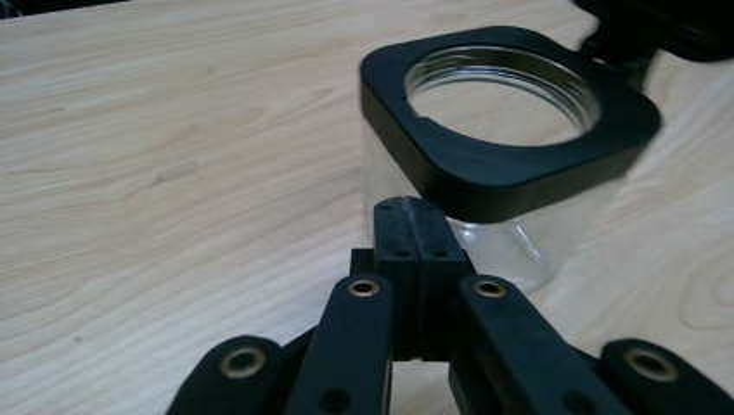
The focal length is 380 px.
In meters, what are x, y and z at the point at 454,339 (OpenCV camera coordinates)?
(0.019, 0.029, 0.081)

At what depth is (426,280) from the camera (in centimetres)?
8.2

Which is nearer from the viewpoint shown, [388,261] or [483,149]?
[388,261]

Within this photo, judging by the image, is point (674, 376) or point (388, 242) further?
point (388, 242)

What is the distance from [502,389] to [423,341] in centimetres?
3.2

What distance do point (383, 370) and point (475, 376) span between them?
2.7 centimetres

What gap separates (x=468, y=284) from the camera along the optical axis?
0.075 metres

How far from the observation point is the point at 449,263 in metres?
0.082

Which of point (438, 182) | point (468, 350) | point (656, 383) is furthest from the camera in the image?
point (438, 182)

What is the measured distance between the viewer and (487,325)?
0.062 metres

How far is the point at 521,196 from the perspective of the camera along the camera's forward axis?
0.114 meters

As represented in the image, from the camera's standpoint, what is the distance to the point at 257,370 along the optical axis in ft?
0.182

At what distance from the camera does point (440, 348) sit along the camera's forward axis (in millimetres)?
86

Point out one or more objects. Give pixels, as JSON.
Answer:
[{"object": "black collar", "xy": [506, 159]}]

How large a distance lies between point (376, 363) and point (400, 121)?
99 mm

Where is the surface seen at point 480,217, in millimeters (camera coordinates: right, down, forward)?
(36, 3, 120)

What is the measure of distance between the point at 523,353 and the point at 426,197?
0.078 m

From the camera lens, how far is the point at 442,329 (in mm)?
85
